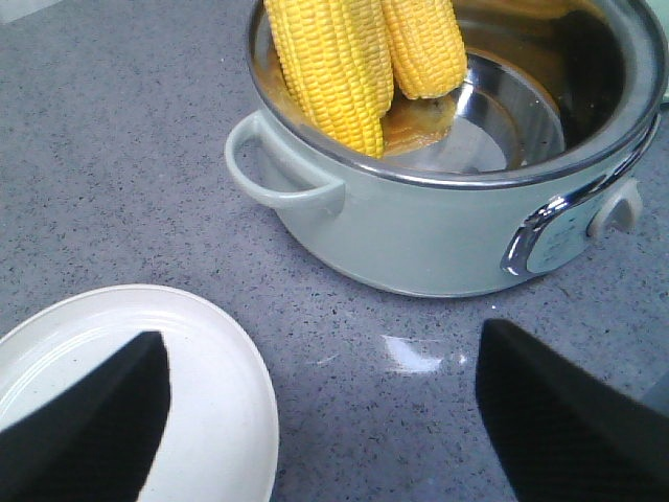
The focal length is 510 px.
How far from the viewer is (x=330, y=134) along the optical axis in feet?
1.02

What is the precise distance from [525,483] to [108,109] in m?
0.47

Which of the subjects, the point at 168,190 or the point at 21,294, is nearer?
the point at 21,294

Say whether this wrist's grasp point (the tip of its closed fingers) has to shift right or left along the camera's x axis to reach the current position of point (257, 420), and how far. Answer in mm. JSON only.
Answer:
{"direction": "left", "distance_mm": 38}

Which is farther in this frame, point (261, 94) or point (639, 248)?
point (639, 248)

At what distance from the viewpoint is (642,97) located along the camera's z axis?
27.3cm

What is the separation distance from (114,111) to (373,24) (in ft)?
0.86

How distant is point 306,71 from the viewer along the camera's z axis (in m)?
0.30

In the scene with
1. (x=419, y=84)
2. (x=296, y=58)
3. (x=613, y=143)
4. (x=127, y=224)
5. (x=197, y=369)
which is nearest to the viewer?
(x=613, y=143)

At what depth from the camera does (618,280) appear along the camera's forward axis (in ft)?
1.18

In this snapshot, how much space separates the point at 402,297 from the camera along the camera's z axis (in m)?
0.36

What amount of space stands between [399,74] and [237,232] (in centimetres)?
16.4

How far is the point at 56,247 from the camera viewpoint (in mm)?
388

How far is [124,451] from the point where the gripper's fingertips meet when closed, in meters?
0.05

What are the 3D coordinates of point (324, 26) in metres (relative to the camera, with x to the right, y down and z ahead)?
(0.000, -0.110, 0.285)

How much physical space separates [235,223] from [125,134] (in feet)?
0.47

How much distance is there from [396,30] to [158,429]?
0.997 ft

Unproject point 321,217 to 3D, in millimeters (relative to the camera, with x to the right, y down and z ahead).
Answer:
(-2, -6, 299)

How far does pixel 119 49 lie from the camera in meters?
0.52

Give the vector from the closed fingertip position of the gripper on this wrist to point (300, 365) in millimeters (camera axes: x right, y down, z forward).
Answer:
(-15, 58, 211)

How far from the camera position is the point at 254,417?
29.9 centimetres

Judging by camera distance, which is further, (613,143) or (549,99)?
(549,99)

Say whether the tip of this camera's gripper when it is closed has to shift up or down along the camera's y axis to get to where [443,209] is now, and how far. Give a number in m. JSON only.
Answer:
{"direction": "up", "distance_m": 0.039}

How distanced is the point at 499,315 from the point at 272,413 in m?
0.16

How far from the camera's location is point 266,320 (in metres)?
0.35

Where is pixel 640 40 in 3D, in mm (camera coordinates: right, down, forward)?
(180, -107, 298)

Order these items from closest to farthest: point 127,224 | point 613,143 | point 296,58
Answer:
point 613,143, point 296,58, point 127,224
